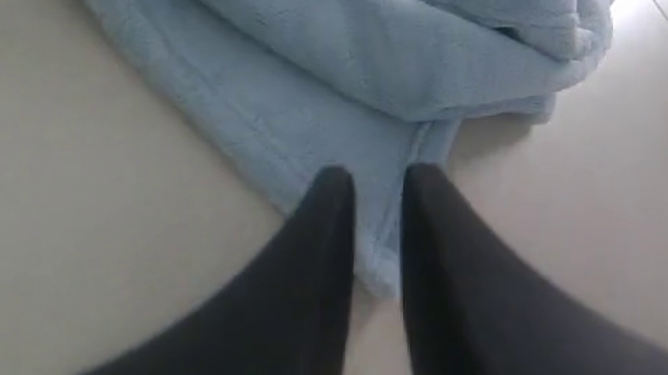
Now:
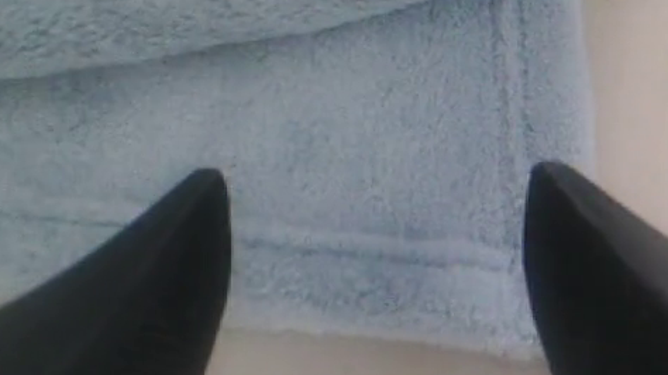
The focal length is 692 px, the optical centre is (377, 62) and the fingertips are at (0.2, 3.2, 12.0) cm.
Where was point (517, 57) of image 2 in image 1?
[411, 164]
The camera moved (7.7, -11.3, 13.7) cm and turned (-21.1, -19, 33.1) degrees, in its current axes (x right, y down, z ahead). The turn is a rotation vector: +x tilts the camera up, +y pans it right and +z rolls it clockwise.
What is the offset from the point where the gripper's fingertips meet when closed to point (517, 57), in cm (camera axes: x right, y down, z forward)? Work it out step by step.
Match in image 1: (411, 164)
Lens distortion: small
With the camera's turn undone = (411, 164) rotated by (21.1, 19, -33.1) degrees = (626, -195)
Disparity in y = -195 - 57 = -252 px
Pixels from centre = -195 - 62 = -257 px
Depth = (focal length * move down - pixels from centre * move ahead) / disparity = (692 * (-11.3) - (-257) * 13.7) / (-252) = (-7819.6 - (-3520.9)) / (-252) = -4298.7 / (-252) = 17.1 cm
Right of the camera = (x - centre x) * depth / focal length = (517 - 377) * 17.1 / 692 = 3.5 cm
Down from the camera = (y - centre y) * depth / focal length = (57 - 62) * 17.1 / 692 = -0.1 cm
From the fingertips = (right, down, depth) - fingertips = (3.5, -0.1, 17.1) - (0.2, 3.2, 12.0) = (3.3, -3.3, 5.1) cm
Between the fingers? no
